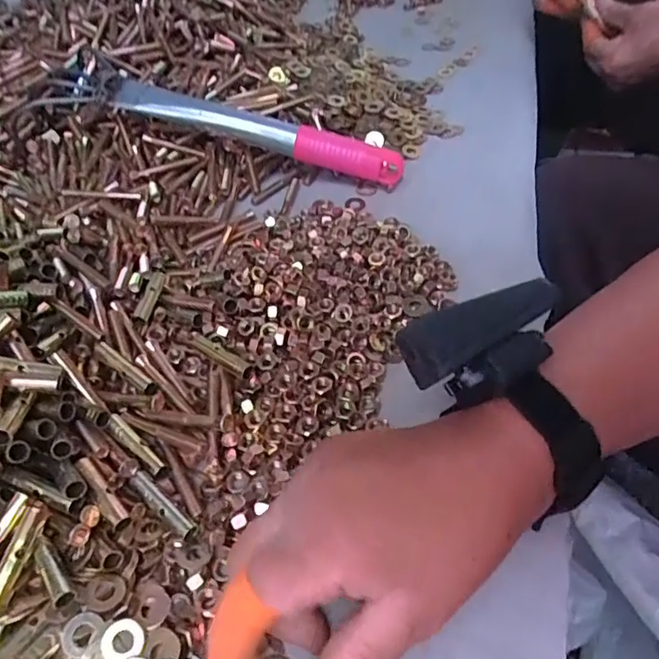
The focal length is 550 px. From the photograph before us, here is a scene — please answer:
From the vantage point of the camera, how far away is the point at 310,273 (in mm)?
357

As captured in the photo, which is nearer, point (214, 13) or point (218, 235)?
point (218, 235)

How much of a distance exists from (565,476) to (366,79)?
0.417 meters

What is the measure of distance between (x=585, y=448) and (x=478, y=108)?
0.359 m

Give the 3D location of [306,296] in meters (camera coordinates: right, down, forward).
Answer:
(-0.014, -0.021, 0.348)

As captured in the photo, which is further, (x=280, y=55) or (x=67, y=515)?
(x=280, y=55)

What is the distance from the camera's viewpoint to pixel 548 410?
0.745ft

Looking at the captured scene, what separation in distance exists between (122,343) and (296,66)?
0.322 metres

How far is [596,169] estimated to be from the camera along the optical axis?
0.494 m

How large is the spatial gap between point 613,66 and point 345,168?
284mm

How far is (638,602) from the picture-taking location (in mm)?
326

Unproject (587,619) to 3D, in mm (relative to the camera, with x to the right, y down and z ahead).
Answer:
(215, 242, 460)

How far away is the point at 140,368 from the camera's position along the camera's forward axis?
12.51 inches

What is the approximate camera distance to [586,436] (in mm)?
225

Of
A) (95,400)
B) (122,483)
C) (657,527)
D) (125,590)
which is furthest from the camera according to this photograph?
(657,527)

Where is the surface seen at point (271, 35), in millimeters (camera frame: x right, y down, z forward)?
(-58, -294, 553)

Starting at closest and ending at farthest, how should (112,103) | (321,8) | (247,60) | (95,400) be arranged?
(95,400) < (112,103) < (247,60) < (321,8)

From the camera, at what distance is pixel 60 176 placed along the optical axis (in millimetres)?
453

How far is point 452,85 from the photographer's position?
1.732 feet

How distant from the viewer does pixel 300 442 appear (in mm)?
289

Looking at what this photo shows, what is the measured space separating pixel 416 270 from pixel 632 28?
0.345m

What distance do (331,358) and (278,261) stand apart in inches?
3.35

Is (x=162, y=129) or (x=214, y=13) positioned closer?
(x=162, y=129)
